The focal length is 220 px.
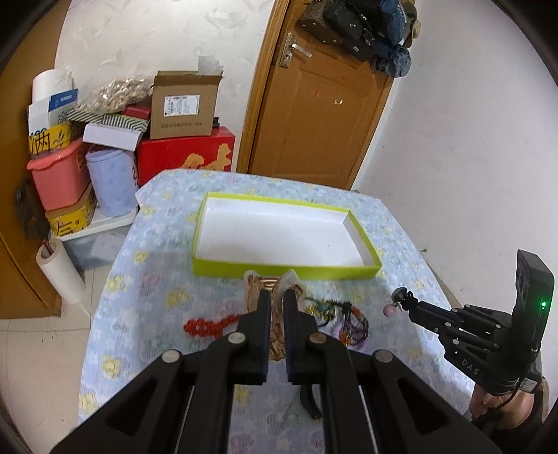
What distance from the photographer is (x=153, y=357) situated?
0.170 meters

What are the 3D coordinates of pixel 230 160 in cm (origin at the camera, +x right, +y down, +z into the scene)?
(-19.8, -33.8, 86.1)

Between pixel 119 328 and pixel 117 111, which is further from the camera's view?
pixel 117 111

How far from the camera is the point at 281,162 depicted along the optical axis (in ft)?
3.730

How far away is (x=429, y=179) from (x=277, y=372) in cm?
137.0

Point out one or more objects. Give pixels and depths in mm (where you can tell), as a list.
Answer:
- pink tub (58, 182)
- paper roll (61, 272)
- wooden door (314, 115): 1001 mm
- lime-green box (283, 268)

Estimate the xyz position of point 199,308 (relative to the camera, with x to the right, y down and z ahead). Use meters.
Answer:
(-0.089, 0.080, 0.229)

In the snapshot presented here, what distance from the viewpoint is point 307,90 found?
34.46 inches

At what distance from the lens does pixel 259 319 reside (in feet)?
0.272

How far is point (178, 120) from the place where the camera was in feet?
2.090

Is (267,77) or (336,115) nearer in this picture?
(267,77)

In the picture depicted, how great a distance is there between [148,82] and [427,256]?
166.5 cm

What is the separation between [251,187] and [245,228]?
0.462ft

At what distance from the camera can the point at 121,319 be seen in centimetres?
18.6

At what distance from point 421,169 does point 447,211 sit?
313 millimetres

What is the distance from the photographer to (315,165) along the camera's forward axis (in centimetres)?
125.4

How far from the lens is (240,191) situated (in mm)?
432

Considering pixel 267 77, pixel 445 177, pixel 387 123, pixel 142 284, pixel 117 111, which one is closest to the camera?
pixel 142 284
